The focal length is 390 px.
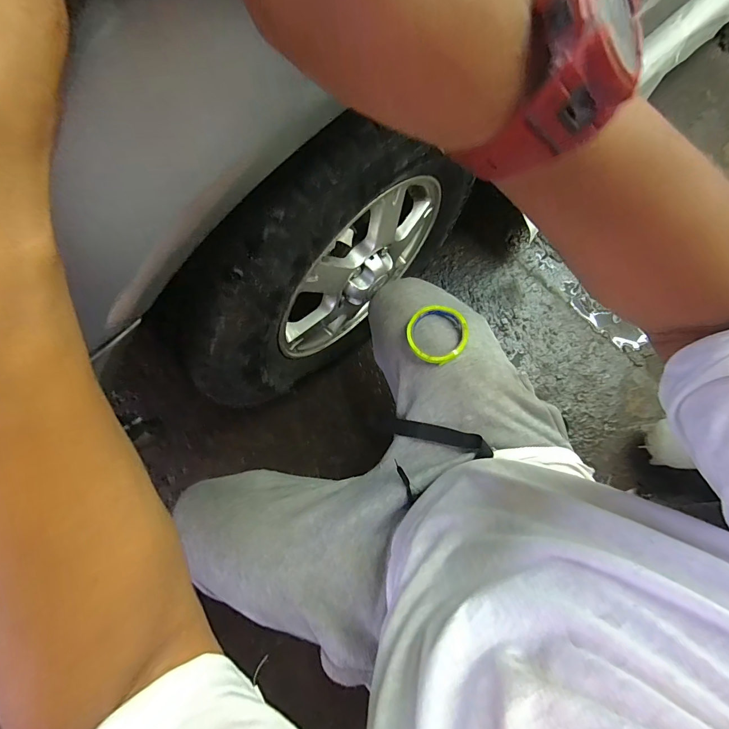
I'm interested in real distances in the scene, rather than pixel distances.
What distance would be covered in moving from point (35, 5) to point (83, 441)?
0.158m

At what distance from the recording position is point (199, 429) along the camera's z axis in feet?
3.030

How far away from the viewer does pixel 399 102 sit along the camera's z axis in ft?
0.445

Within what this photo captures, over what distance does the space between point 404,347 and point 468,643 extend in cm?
41.0

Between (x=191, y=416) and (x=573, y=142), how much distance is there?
3.076ft

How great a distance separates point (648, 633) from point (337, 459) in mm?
717

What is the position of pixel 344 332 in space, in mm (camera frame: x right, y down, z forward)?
(-37, -73, 813)

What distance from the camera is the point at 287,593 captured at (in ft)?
1.714

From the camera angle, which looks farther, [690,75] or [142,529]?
[690,75]

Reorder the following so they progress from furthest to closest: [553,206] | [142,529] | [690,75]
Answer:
[690,75]
[142,529]
[553,206]

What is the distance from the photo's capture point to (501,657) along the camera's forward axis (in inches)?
9.15

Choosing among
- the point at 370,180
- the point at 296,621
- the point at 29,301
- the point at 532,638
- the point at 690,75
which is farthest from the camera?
the point at 690,75

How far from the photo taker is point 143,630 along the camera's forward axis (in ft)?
0.693

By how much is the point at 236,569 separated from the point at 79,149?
0.508 m

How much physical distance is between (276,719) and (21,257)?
0.858 ft

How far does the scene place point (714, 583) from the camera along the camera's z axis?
19.4 centimetres

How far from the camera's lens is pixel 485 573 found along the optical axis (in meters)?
0.330

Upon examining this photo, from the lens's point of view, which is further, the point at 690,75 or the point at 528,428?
the point at 690,75

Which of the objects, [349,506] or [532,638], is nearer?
[532,638]

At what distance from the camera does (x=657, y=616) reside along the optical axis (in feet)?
0.648

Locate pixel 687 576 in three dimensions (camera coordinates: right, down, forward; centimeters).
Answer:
(18.1, 11.7, 20.7)

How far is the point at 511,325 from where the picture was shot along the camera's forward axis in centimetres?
93.0

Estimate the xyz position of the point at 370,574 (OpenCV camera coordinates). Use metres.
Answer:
(0.012, 0.280, 0.538)
